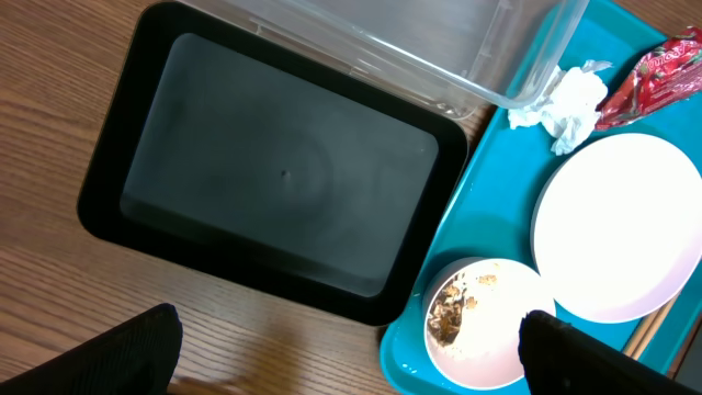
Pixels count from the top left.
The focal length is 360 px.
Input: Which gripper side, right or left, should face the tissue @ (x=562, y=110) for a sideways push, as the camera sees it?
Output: right
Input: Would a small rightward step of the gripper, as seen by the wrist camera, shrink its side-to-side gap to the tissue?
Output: yes
